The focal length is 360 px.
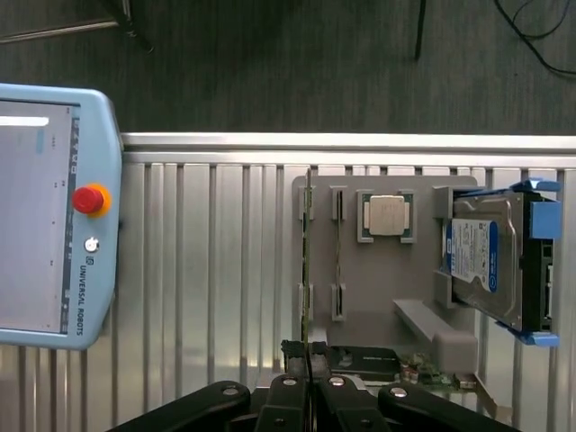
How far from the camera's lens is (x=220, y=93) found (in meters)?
1.25

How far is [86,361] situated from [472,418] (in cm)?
47.2

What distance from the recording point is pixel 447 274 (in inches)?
14.82

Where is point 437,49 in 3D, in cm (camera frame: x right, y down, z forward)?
(52.7, -59.7, 123.0)

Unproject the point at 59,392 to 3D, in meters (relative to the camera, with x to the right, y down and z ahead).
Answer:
(-0.284, 0.215, 0.437)

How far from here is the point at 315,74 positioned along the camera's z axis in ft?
4.07

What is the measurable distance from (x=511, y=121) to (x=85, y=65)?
1533mm

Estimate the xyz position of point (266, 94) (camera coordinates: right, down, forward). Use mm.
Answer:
(-72, -441, 1246)

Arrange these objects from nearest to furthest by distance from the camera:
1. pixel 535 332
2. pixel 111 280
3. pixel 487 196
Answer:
1. pixel 535 332
2. pixel 487 196
3. pixel 111 280

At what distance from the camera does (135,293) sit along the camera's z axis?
42.7 cm

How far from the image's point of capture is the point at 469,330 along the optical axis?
40.1cm

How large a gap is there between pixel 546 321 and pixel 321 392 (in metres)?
0.23

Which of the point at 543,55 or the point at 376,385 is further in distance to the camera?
the point at 543,55

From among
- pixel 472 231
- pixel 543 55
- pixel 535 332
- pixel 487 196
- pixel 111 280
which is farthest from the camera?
pixel 543 55

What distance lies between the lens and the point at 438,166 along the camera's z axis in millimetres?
407

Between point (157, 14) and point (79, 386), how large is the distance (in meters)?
1.27

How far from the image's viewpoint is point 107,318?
0.43 metres

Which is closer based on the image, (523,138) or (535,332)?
(535,332)

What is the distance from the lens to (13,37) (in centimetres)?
114.5

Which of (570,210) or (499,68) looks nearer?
(570,210)

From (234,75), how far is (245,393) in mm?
1293

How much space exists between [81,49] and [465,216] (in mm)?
1451

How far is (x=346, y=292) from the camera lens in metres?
0.41
